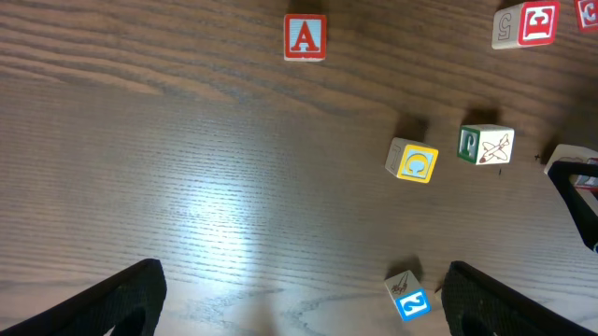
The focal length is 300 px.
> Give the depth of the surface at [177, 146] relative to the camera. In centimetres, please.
about 26.1 centimetres
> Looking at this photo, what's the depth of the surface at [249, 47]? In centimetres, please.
about 24.3 centimetres
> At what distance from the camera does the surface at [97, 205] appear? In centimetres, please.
about 27.0 centimetres
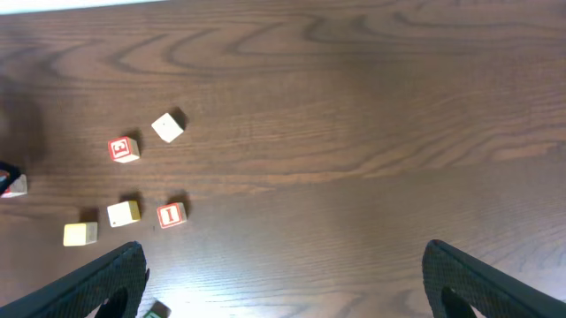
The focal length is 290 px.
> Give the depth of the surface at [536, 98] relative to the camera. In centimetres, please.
about 49.5 centimetres
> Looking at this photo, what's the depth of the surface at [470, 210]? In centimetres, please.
about 46.3 centimetres
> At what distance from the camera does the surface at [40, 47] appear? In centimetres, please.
about 47.8 centimetres
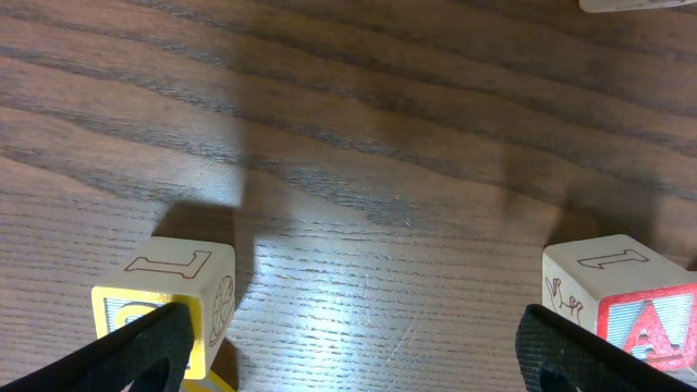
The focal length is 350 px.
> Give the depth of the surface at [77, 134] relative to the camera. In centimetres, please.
about 10.8 centimetres
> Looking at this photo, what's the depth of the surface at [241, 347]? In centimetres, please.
about 13.6 centimetres
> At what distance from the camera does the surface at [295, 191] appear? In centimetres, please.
about 11.5 centimetres
